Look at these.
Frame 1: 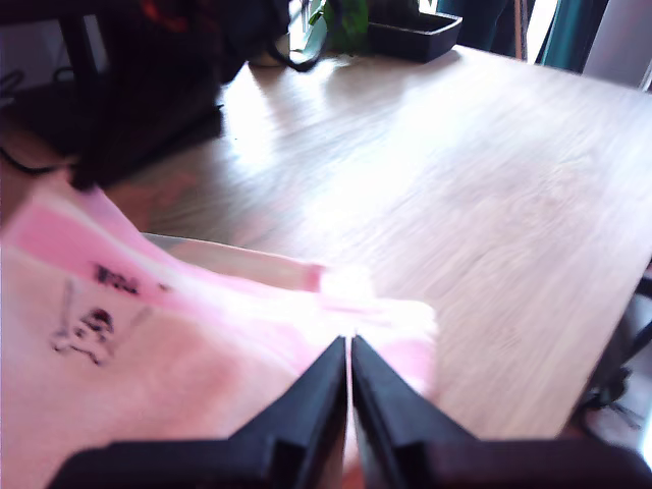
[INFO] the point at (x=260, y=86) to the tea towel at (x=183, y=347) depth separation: 38.2 cm
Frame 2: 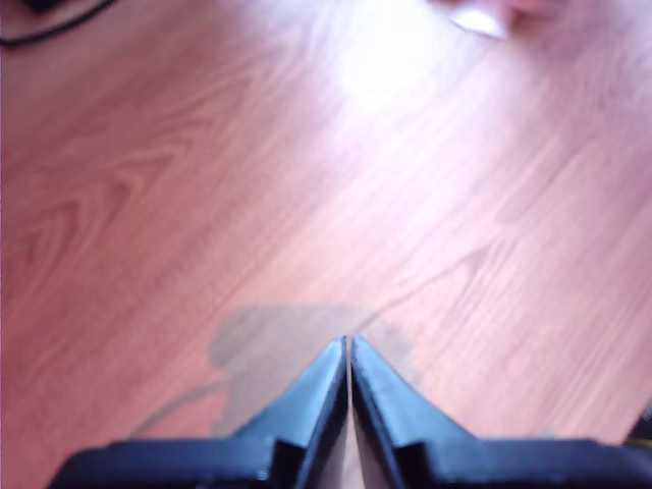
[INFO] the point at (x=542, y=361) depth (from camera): 21.4 cm
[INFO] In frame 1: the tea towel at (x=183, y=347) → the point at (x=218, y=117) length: 12.6 cm
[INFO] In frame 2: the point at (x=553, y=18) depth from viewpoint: 30.9 cm
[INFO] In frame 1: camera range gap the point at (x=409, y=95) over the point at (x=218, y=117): 33.8 cm
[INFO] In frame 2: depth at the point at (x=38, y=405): 21.8 cm
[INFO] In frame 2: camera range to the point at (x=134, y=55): 31.8 cm
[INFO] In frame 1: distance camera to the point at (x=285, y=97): 57.2 cm
